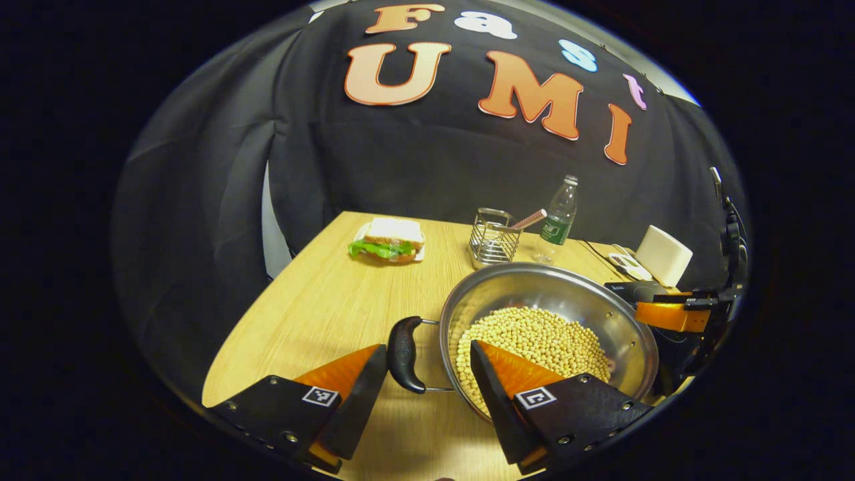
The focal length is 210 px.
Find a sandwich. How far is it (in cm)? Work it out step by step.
Pixel: (393, 239)
Edge pixels: (363, 237), (424, 243)
Span in the image = √((424 - 363)² + (243 - 237)²) = 61 px
Real span ≈ 10.7 cm
Distance = focal length · real span / span in the image = 210 · 10.7 / 61 = 36.8 cm
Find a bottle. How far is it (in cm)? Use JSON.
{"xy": [562, 206], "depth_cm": 38.5}
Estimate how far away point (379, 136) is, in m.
0.56
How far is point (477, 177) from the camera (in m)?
0.62
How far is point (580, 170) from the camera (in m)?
0.55
